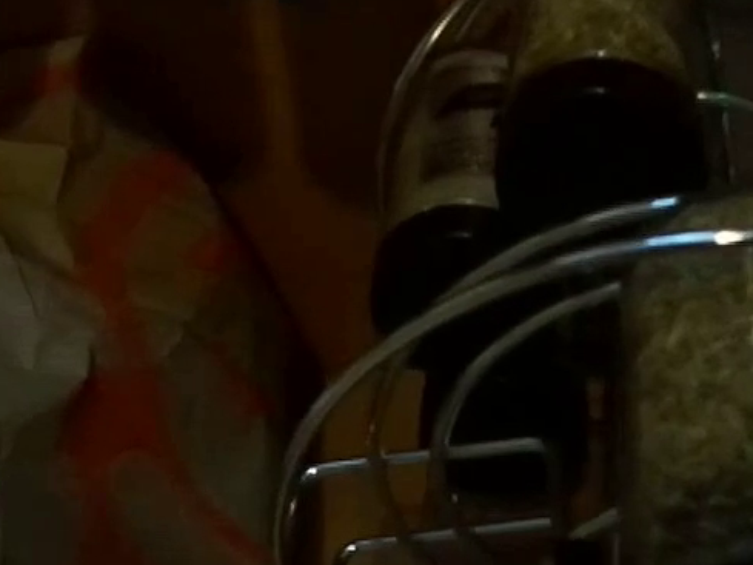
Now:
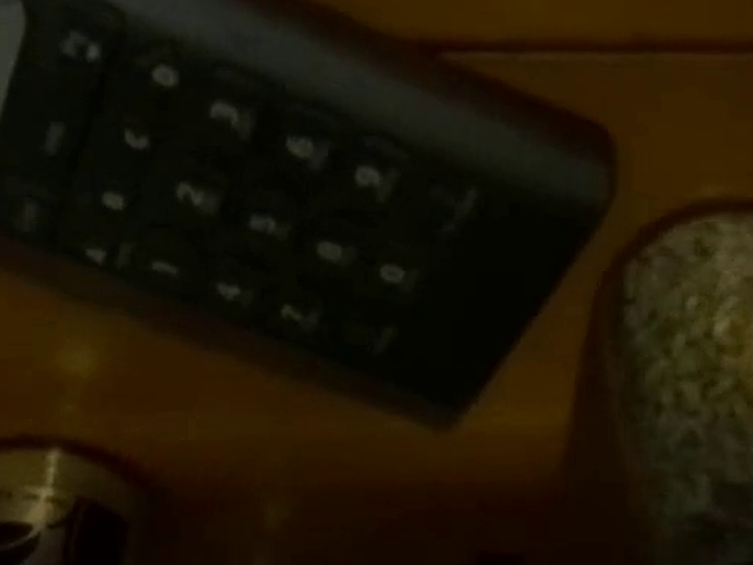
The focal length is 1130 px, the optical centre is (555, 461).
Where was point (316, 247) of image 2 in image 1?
out of view
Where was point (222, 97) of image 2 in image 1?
out of view
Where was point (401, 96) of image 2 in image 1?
out of view
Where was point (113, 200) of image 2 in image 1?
out of view
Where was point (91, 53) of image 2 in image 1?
out of view
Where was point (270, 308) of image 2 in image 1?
out of view
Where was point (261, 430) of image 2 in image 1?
out of view
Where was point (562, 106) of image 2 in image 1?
out of view
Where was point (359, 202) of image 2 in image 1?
out of view
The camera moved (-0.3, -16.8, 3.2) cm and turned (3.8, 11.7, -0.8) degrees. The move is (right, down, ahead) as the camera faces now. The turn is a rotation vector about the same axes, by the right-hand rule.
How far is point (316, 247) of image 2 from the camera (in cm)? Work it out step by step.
Match in image 1: out of view, so can't triangulate
Depth ~ 16.8 cm
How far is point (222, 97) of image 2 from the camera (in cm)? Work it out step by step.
Match in image 1: out of view, so can't triangulate
Depth ~ 15.0 cm
